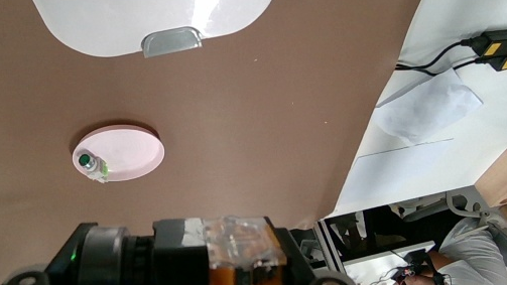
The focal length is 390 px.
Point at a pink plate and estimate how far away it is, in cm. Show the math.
Location: (130, 149)
Edges: (72, 156), (164, 149)
Apparent size = sqrt((164 - 72)**2 + (156 - 149)**2) = 92 px
Actual size ~ 18.3 cm
Depth = focal length * actual size / apparent size = 390 * 18.3 / 92 = 77.6 cm
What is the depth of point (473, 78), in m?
0.884
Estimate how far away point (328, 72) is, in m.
0.759
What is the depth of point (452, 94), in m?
0.904
